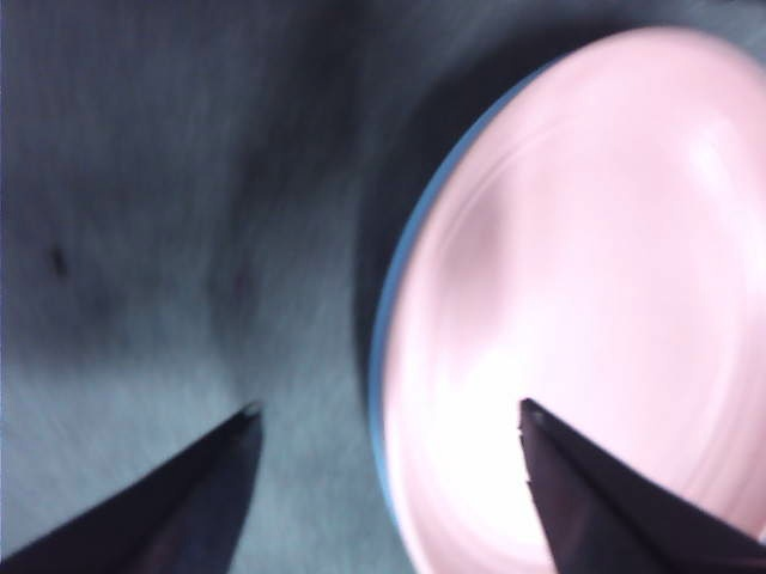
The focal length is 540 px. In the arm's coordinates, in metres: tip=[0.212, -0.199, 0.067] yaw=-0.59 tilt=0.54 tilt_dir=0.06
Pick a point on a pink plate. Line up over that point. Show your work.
Pink plate: at (583, 278)
Going straight down, the gripper lands at: (326, 377)
Offset right in the picture ≈ 0.093 m
Offset up in the picture ≈ 0.030 m
Picture right, in the arm's axes = (cos(yaw), sin(yaw)) = (cos(-0.59), sin(-0.59)) = (0.831, -0.556)
Picture up, in the arm's axes = (-sin(yaw), cos(yaw)) = (0.556, 0.831)
Move = offset right * picture right + offset up * picture up = 0.093 * (0.831, -0.556) + 0.030 * (0.556, 0.831) = (0.094, -0.027) m
New position = tip + move = (0.212, -0.199) + (0.094, -0.027) = (0.306, -0.226) m
Length of the move = sqrt(0.094^2 + (-0.027)^2) = 0.098 m
Lined up before moving (within 0.02 m)? 0.098 >= 0.02, so no
